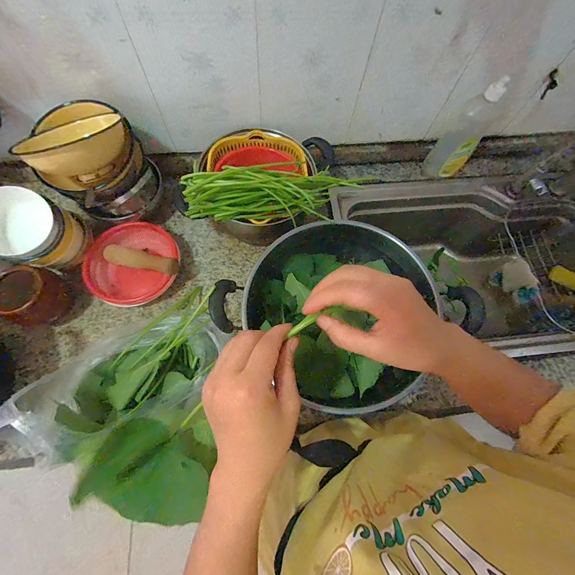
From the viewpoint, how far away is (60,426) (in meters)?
0.370

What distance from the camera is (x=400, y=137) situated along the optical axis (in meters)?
0.710

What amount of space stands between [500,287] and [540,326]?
0.411ft

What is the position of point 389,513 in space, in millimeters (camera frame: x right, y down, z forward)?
(86, 192, 241)

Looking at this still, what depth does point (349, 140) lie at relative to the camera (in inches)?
27.24

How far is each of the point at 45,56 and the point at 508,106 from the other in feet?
3.668

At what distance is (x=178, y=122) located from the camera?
23.73 inches

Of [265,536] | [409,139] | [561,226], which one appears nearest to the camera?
[265,536]

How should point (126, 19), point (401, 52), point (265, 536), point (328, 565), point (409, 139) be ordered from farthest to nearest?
1. point (409, 139)
2. point (401, 52)
3. point (126, 19)
4. point (265, 536)
5. point (328, 565)

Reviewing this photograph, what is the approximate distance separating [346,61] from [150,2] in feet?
1.087

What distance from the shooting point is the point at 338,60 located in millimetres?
525

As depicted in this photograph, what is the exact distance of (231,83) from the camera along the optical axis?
54.0 cm

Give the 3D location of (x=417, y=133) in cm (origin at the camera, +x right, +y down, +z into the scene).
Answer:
(31.9, -37.7, 69.6)

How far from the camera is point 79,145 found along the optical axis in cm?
47.2

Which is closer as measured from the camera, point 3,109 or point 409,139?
point 3,109

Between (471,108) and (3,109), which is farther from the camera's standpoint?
(471,108)

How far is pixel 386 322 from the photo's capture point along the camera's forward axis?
22.0cm

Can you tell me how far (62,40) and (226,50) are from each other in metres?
0.257

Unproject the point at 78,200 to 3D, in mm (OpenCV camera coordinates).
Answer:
(-390, -163, 531)

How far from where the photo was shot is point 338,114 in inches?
24.72

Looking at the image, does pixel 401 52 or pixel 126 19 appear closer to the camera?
pixel 126 19

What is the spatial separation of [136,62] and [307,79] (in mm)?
305

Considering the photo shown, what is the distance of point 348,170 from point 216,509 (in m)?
0.733
